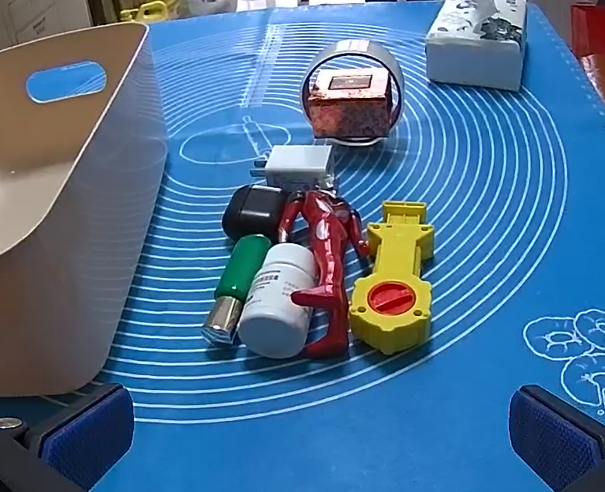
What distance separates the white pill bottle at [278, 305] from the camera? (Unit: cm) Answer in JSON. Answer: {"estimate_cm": 31.5}
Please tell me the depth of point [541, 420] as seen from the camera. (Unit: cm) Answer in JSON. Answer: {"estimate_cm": 11.2}
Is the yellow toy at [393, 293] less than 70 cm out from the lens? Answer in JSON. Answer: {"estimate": true}
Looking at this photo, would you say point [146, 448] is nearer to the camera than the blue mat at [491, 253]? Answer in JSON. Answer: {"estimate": true}
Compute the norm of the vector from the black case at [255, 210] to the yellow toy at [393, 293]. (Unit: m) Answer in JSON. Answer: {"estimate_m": 0.120}
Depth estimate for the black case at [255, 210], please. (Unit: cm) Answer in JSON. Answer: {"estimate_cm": 40.0}
